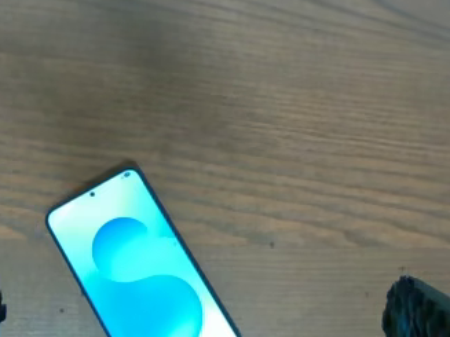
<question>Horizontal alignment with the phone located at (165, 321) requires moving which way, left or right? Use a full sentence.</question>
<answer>The side of the gripper that the phone is on is the left.</answer>
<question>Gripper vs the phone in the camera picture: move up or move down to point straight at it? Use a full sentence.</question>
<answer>Pointing the TCP at the phone means moving it in the image down.</answer>
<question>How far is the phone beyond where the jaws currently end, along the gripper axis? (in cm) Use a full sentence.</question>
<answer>In the pointing direction, the distance still to close between the jaws and the phone is 15.0 centimeters.</answer>
